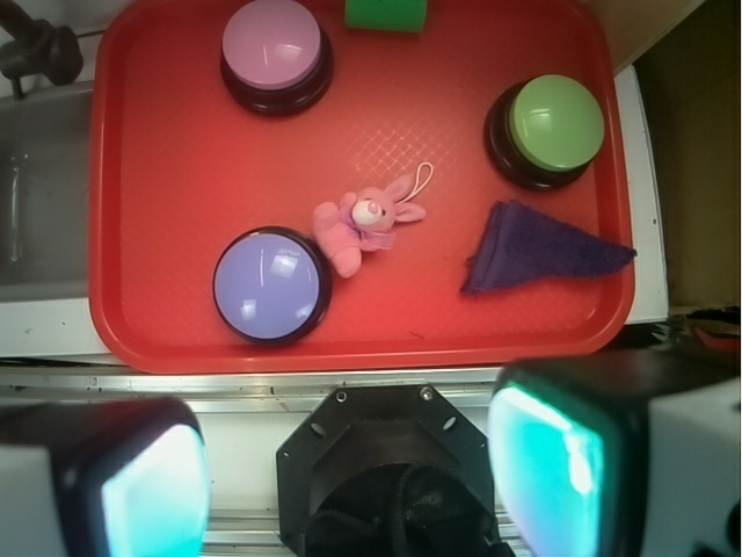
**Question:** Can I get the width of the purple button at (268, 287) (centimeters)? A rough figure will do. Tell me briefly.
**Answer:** The purple button at (268, 287) is approximately 9 centimeters in width.

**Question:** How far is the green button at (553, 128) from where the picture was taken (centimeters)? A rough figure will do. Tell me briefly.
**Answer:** The green button at (553, 128) lies at roughly 27 centimeters from the camera.

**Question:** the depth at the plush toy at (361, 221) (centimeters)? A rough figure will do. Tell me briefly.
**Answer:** The plush toy at (361, 221) appears at a camera distance of 27 centimeters.

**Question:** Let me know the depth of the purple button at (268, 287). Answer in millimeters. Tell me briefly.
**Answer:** The purple button at (268, 287) appears at a camera distance of 271 millimeters.

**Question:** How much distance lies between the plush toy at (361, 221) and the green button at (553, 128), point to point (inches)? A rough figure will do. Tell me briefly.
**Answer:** Between the plush toy at (361, 221) and the green button at (553, 128), the distance is 6 inches.

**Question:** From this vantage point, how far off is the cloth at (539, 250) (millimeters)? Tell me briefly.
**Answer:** Relative to the camera, the cloth at (539, 250) sits at a depth of 281 millimeters.

